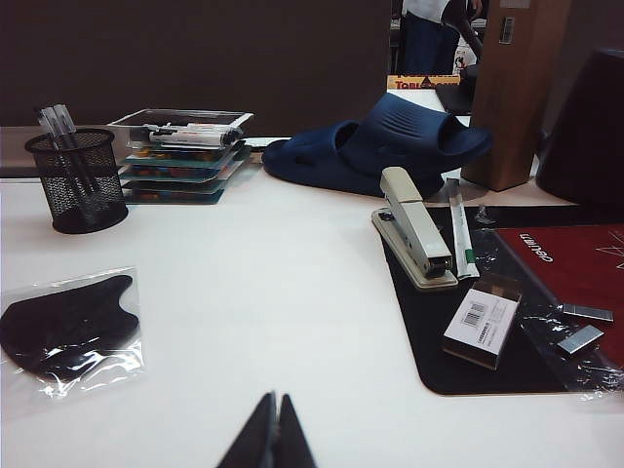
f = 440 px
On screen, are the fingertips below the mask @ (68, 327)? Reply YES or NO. YES.
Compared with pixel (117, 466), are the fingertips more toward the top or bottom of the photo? Top.
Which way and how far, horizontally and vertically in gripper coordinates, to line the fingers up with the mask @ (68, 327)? Left by 19.7 cm / down by 17.2 cm.
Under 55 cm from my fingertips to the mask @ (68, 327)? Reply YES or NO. YES.
